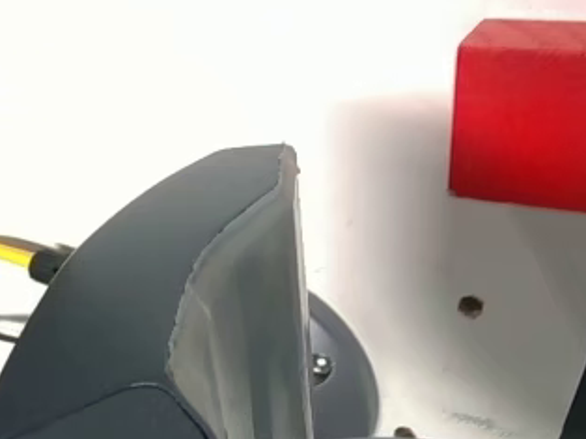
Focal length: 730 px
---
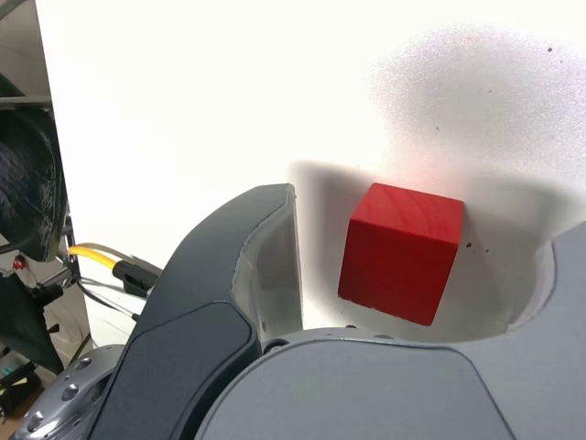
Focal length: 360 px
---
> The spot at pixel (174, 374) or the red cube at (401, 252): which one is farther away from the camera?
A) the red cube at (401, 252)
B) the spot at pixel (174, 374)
A
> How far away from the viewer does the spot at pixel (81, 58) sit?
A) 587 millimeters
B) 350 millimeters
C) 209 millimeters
C
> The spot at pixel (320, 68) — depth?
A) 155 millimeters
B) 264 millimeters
A
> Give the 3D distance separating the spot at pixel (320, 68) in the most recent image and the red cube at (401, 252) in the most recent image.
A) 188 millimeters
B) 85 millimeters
B
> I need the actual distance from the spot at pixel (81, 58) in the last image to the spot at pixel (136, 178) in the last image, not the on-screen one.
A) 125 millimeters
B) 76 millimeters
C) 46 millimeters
B
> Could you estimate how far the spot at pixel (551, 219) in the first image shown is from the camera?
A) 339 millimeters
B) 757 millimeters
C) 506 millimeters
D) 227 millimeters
D
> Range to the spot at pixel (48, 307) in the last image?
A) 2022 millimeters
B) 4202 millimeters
A
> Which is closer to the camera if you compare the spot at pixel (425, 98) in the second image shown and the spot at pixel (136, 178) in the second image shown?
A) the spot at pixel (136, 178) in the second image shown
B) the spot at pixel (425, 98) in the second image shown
B
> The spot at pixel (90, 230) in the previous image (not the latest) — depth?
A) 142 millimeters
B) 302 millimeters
B
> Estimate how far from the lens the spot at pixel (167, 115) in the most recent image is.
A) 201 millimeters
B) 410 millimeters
A
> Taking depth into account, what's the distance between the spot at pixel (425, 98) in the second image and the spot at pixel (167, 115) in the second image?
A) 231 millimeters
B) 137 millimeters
B
